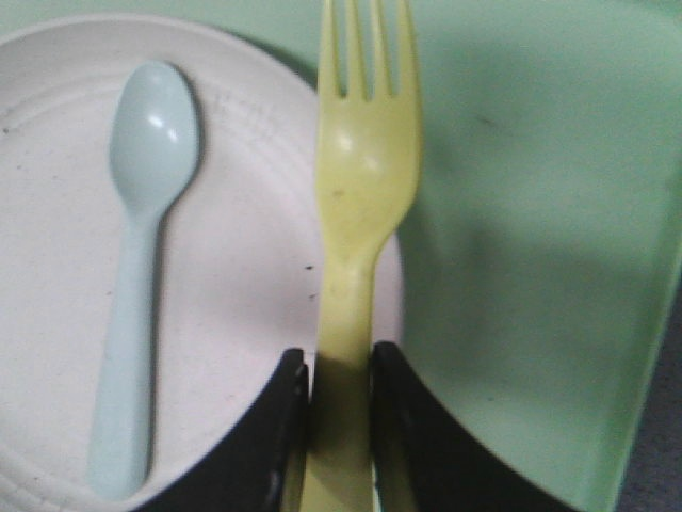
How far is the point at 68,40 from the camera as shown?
0.615ft

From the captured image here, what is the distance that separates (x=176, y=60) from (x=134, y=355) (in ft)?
0.353

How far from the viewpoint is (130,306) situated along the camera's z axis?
0.630ft

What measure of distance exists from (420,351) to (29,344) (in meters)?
0.148

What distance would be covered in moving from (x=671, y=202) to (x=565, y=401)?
0.286 feet

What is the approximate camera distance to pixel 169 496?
64 millimetres

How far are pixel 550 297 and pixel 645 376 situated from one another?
0.156 ft

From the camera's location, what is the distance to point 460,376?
204 mm

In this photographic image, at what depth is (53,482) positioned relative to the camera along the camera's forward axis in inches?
7.76

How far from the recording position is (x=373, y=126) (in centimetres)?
11.4

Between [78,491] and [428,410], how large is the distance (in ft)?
0.560

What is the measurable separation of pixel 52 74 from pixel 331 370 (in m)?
0.162

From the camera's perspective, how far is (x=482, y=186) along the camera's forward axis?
0.205 meters

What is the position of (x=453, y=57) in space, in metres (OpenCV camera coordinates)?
(0.045, -0.073, 0.206)

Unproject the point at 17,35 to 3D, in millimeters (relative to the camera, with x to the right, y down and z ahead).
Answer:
(-110, -71, 182)

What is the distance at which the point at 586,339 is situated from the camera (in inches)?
8.09

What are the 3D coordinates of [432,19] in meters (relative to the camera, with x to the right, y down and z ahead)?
(0.037, -0.087, 0.205)

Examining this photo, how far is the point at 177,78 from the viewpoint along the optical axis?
18.9cm
